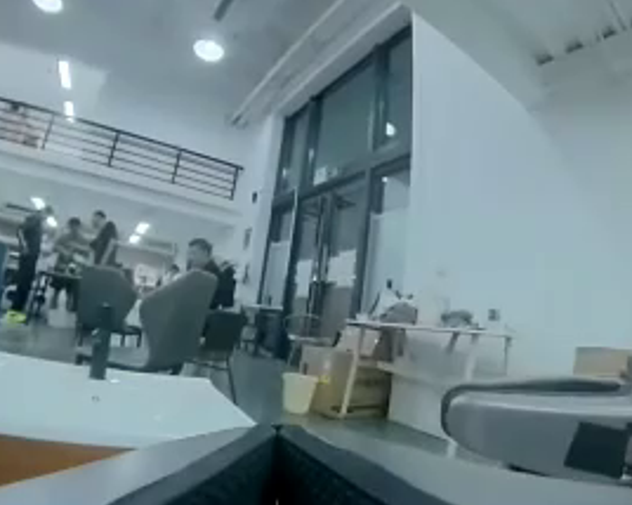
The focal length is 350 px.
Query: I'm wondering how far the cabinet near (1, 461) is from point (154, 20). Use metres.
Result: 6.59 m
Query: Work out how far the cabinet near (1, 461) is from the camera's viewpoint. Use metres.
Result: 0.38 m
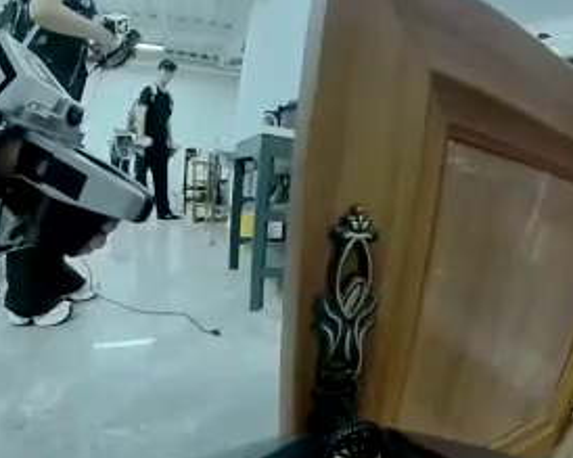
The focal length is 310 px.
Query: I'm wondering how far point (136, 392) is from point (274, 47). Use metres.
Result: 3.54 m
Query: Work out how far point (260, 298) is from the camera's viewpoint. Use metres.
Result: 1.41 m
